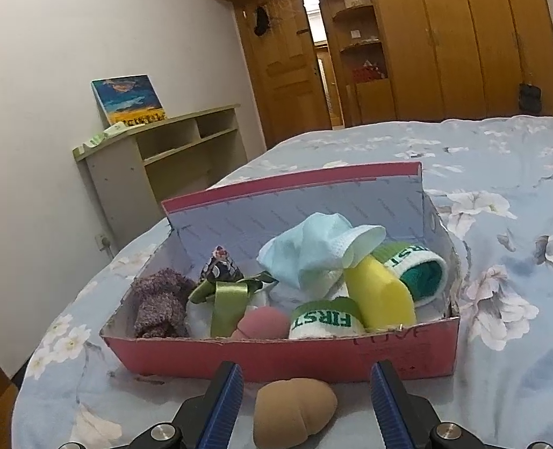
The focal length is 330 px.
When you look at this photo, can you tell me which of the two, pixel (x=227, y=156) or pixel (x=455, y=201), is positioned farther away from the camera that took it? Answer in a sentence. Answer: That would be pixel (x=227, y=156).
Please determine how far apart pixel (x=455, y=201) and pixel (x=385, y=168) are. Tell me briefly. Answer: Straight line: 0.13 m.
What's the distance from my viewpoint to pixel (x=446, y=27)? Answer in a sentence. Answer: Its depth is about 2.22 m.
